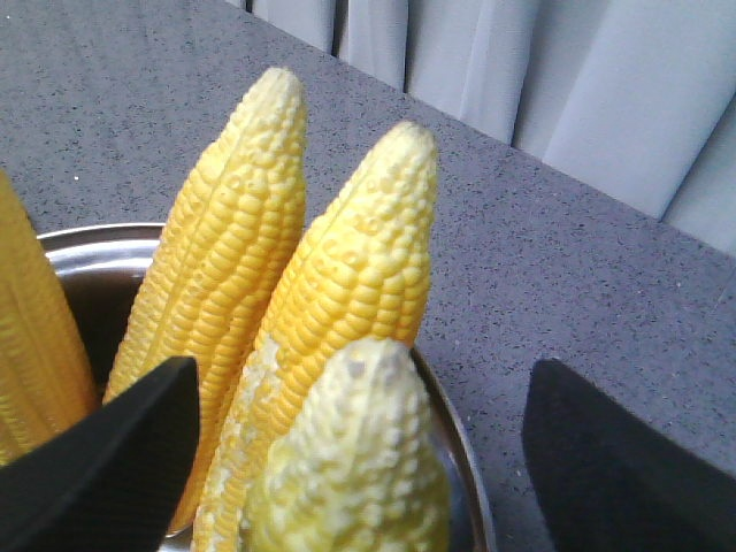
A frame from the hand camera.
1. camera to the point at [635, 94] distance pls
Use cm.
39.1 centimetres
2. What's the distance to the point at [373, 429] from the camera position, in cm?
9.3 centimetres
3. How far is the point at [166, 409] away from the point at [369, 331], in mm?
67 millimetres
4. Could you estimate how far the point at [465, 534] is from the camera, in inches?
6.5 inches
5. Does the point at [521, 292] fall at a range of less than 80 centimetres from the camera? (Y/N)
Y
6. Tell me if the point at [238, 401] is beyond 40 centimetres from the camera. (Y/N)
N
